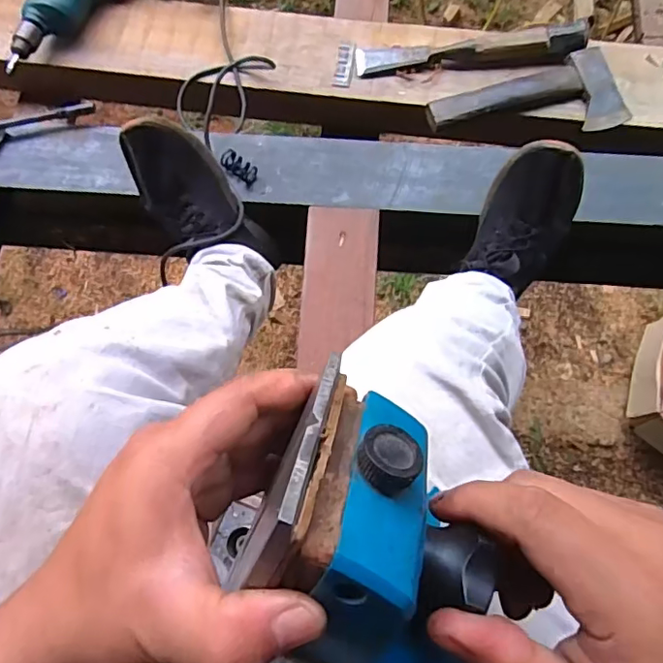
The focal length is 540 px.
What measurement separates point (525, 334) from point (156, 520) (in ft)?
5.091

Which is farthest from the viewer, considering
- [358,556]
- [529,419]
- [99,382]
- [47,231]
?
[529,419]

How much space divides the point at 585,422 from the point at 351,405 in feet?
4.917

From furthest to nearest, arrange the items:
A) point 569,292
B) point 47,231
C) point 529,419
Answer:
point 569,292 → point 529,419 → point 47,231

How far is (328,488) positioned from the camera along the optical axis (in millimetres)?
166

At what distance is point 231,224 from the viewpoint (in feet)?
2.167

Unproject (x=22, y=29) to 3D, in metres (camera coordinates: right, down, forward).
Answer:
(-0.449, -0.439, 0.786)

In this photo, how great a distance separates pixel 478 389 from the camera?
0.327 meters

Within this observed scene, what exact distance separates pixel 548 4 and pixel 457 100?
1588mm

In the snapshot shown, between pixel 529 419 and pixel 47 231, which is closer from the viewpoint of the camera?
pixel 47 231

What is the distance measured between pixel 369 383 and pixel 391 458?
0.157 meters

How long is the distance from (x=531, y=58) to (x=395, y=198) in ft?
1.061

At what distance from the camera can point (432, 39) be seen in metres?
0.816

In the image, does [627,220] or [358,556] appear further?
[627,220]

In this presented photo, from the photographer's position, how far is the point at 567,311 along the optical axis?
1.631 metres

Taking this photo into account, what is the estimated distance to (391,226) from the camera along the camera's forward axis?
86.0 centimetres

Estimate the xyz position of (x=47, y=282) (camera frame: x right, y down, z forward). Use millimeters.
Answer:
(-899, -155, 1716)

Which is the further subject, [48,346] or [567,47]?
[567,47]

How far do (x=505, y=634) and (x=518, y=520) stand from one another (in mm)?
35

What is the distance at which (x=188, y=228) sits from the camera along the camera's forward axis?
65.2 centimetres

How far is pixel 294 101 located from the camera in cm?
83.8

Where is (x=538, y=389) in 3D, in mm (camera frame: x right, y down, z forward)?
(591, 165, 1553)

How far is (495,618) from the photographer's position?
0.176 metres
